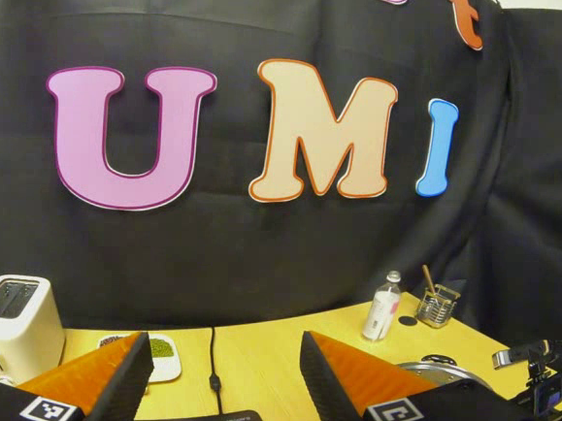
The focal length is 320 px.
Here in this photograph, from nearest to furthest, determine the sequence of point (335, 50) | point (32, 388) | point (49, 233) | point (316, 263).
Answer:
point (32, 388) → point (49, 233) → point (335, 50) → point (316, 263)

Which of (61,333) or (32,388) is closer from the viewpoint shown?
(32,388)

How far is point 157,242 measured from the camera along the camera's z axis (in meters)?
0.531

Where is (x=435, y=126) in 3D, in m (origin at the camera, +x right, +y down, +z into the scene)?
(0.404, -0.233, 0.700)

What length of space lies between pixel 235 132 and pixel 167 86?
15.0 centimetres

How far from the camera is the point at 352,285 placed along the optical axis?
2.504 feet

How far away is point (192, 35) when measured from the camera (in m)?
0.448

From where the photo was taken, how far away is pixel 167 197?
51.3cm

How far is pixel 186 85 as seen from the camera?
0.465 m

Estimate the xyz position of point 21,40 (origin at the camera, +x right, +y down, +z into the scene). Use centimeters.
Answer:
(-45.7, -35.7, 33.0)

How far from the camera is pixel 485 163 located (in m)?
0.851

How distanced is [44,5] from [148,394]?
0.815 metres

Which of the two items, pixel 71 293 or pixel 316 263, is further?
pixel 316 263

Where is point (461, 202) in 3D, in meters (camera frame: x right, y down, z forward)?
(0.551, -0.021, 0.826)

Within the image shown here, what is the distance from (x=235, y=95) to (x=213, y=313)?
50.6 centimetres

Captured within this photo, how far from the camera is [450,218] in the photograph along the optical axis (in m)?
0.825

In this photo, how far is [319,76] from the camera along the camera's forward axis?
21.04 inches

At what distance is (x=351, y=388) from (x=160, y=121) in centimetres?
50.3

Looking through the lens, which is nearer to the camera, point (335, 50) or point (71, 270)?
point (71, 270)

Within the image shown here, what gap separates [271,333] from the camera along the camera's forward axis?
615mm

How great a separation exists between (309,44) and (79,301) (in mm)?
747

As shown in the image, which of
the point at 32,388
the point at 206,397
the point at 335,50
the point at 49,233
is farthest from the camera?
the point at 335,50

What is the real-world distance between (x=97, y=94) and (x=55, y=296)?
0.460m
